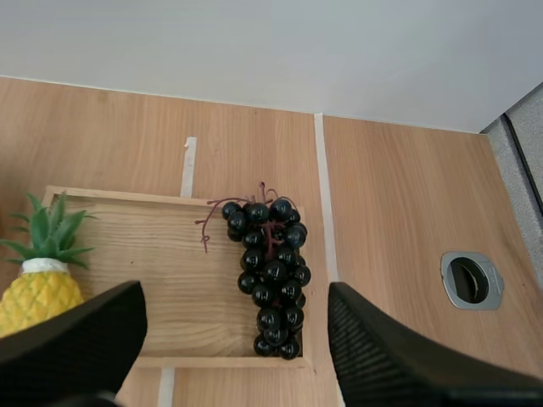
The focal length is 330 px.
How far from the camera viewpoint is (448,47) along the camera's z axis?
0.35 m

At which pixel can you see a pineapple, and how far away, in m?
(38, 292), 0.244 m

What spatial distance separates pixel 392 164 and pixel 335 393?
0.29 m

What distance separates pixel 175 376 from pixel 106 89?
1.115 feet

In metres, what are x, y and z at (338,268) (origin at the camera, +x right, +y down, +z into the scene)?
(0.072, 0.069, 0.367)

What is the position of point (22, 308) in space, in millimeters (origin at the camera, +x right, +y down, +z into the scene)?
(-183, 74, 237)

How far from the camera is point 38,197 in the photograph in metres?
0.34

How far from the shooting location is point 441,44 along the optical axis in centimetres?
35.2

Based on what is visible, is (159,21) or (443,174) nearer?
(159,21)

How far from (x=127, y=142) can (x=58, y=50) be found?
0.384ft

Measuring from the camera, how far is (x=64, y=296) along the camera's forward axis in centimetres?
25.4

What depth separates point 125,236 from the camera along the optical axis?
32.8 cm

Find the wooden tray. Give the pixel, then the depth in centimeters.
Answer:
(153, 255), 32.7 centimeters

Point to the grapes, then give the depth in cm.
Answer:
(271, 275), 28.1 cm

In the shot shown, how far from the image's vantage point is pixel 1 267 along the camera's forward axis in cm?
30.4

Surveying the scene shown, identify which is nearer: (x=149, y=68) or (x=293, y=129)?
(x=149, y=68)

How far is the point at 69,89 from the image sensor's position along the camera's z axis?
395mm

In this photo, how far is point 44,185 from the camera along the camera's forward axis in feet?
1.13

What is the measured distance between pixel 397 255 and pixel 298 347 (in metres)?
0.17

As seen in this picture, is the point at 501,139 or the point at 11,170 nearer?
the point at 11,170
